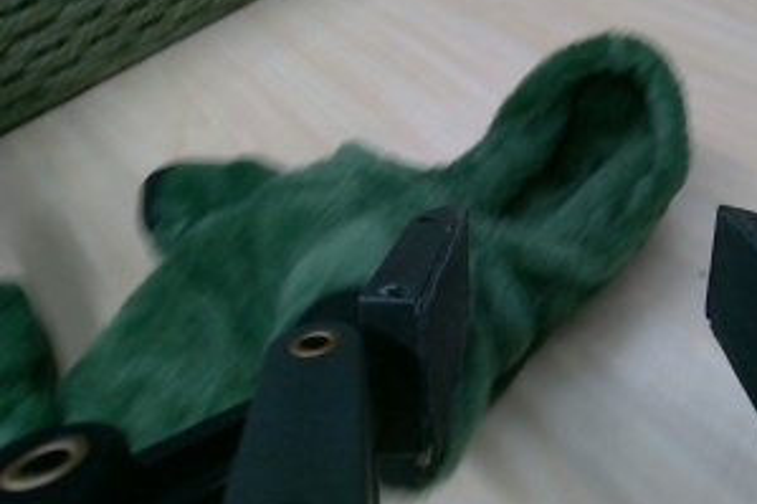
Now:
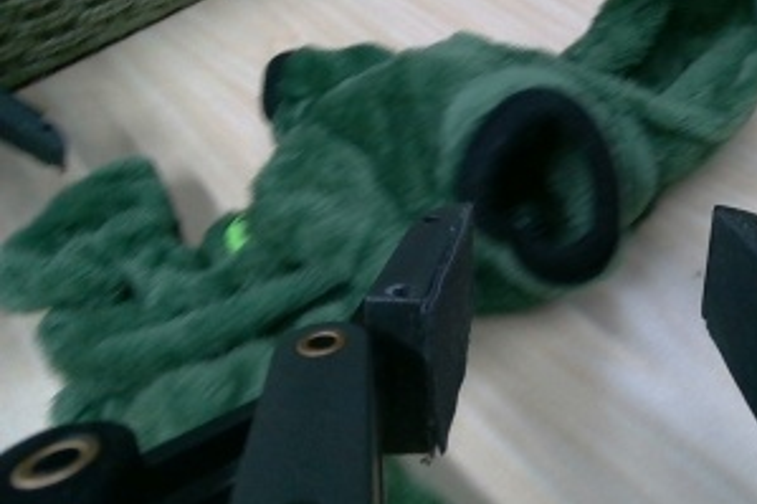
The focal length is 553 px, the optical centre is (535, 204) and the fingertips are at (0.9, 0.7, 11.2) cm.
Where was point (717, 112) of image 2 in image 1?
[599, 253]
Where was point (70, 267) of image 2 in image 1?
out of view
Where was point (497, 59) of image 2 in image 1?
[363, 197]
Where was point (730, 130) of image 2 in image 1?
[616, 267]
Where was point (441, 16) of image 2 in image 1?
[358, 97]
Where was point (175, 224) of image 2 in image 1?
[44, 354]
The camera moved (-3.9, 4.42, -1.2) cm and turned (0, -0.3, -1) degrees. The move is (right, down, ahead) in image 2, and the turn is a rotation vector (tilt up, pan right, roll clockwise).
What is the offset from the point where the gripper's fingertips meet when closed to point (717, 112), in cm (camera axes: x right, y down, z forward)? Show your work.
Same point in image 1: (599, 253)
Lens distortion: small
With the camera's turn undone = (599, 253) rotated by (0, 0.3, 1) degrees = (601, 254)
Shift in y = 254 − 112 = 142 px
Pixels from centre = 254 − 204 = 50 px
Depth = (focal length × move down − pixels from centre × move ahead) / shift = (553 × 4.42 − 50 × (-1.2)) / 142 = (2444.26 − (-60)) / 142 = 2504.26 / 142 = 17.6 cm
Right of the camera = (x − centre x) × depth / focal length = (717 − 535) × 17.6 / 553 = 5.8 cm
Down from the camera = (y − centre y) × depth / focal length = (112 − 204) × 17.6 / 553 = -2.9 cm
From the fingertips = (right, down, depth) − fingertips = (5.8, -2.9, 17.6) − (0.9, 0.7, 11.2) = (4.9, -3.6, 6.4) cm
Between the fingers? no
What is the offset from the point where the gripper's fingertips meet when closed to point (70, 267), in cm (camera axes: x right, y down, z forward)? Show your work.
Same point in image 1: out of view, so can't triangulate
Estimated depth ≈ 18.1 cm
Right of the camera ≈ -15.4 cm
Down from the camera ≈ 2.1 cm
From the fingertips = (right, down, depth) − fingertips = (-15.4, 2.1, 18.1) − (0.9, 0.7, 11.2) = (-16.3, 1.4, 6.9) cm
Between the fingers? no
